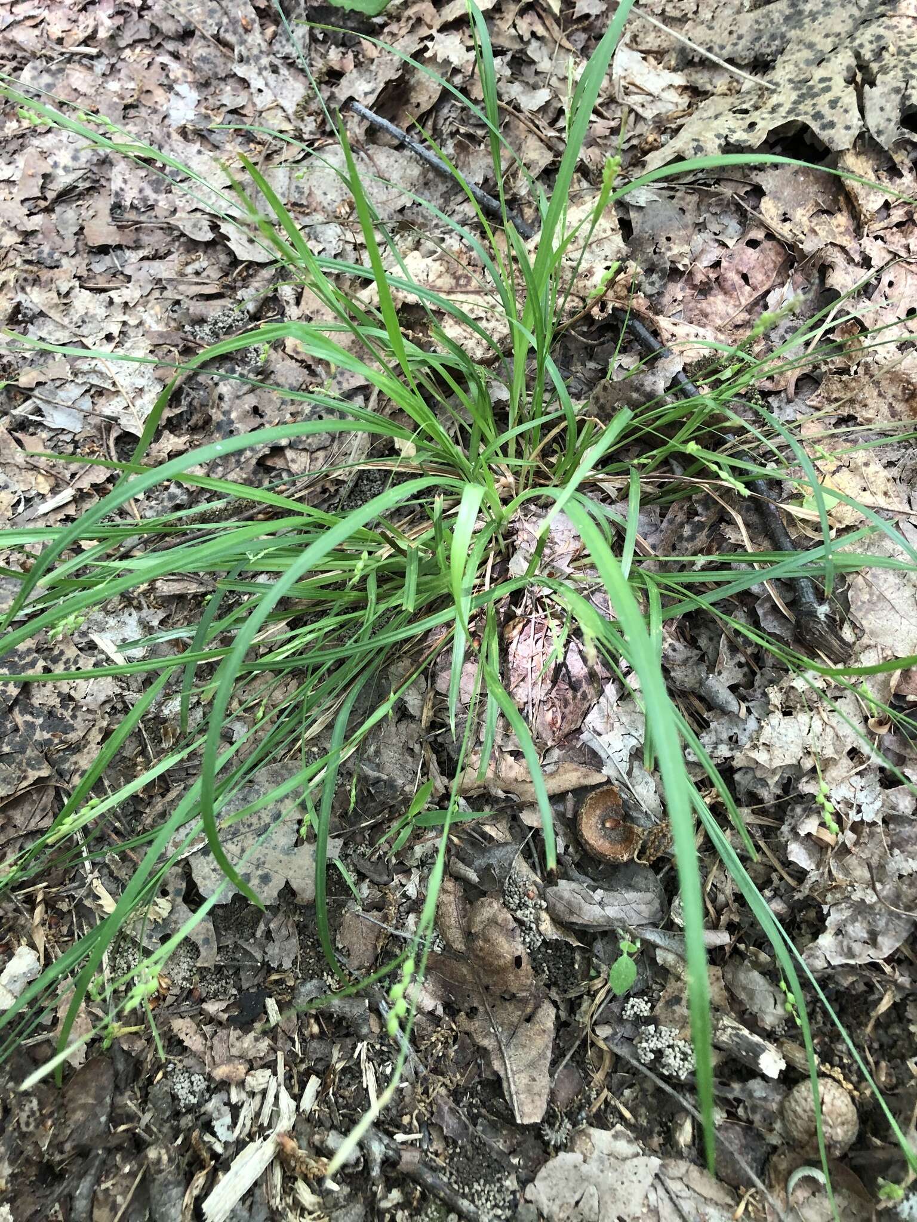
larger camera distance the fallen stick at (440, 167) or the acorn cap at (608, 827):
the fallen stick
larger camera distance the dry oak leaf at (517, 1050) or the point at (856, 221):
the point at (856, 221)
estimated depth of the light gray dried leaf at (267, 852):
22.4 centimeters
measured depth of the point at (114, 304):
27.9 centimeters
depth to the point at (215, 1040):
21.4 centimeters
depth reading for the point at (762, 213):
23.8 centimeters
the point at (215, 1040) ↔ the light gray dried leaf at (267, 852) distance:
5.0 centimeters
